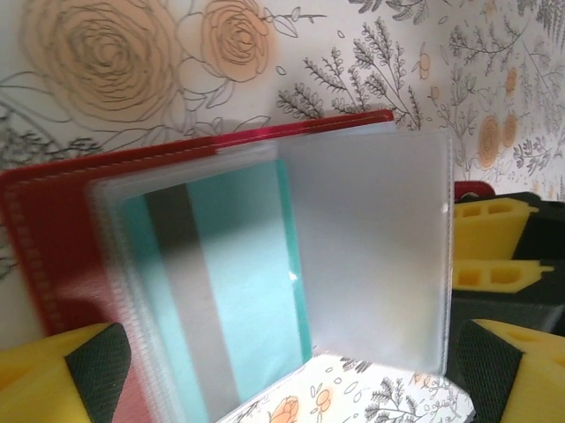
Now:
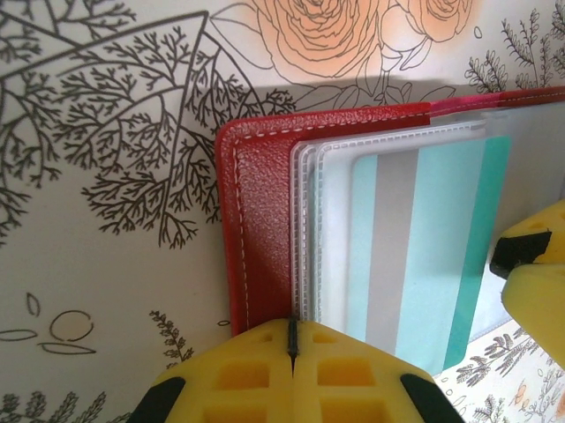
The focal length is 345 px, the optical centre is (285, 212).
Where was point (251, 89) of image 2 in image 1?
[51, 140]
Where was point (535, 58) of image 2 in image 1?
[346, 85]
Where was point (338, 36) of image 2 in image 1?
[134, 88]
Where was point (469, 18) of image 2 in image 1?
[268, 60]
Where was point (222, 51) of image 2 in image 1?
[13, 112]
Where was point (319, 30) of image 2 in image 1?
[113, 85]
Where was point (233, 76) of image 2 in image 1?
[29, 131]
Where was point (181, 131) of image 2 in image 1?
out of view
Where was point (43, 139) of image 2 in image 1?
out of view
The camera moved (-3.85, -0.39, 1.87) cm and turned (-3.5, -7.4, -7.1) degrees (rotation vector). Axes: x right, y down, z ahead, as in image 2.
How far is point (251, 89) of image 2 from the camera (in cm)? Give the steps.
Same point in image 1: (51, 140)
Lens distortion: small
With the camera's turn undone = (51, 140) rotated by (3.5, 7.4, 7.1) degrees = (119, 99)
Shift in x = 119 - 251 = -132 px
Pixels from centre = 119 - 285 = -166 px
Depth = (focal length * move right - pixels from centre * move ahead) / shift = (345 * (-3.85) - (-166) * 1.87) / (-132) = (-1328.25 - (-310.42)) / (-132) = -1017.83 / (-132) = 7.7 cm
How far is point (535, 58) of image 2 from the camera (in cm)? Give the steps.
Same point in image 1: (346, 85)
Lens distortion: small
With the camera's turn undone = (346, 85) rotated by (3.5, 7.4, 7.1) degrees = (413, 67)
Shift in x = 413 - 535 = -122 px
Pixels from centre = 413 - 285 = 128 px
Depth = (focal length * move right - pixels from centre * move ahead) / shift = (345 * (-3.85) - 128 * 1.87) / (-122) = (-1328.25 - 239.36) / (-122) = -1567.61 / (-122) = 12.8 cm
